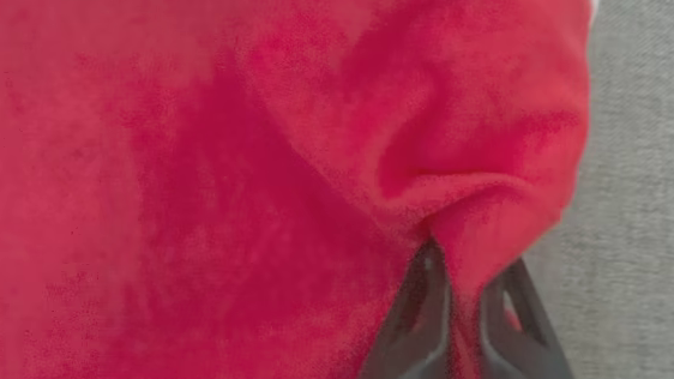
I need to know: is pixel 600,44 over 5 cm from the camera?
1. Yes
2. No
1. Yes
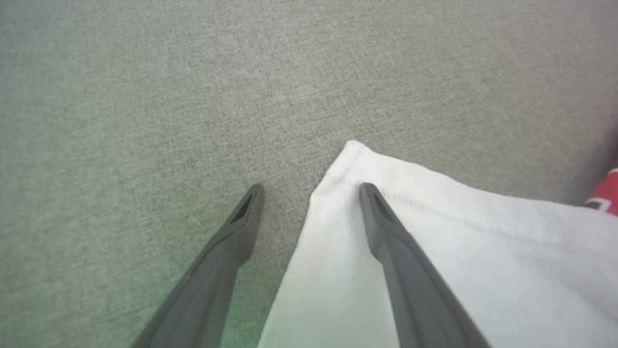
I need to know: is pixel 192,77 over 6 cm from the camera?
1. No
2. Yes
2. Yes
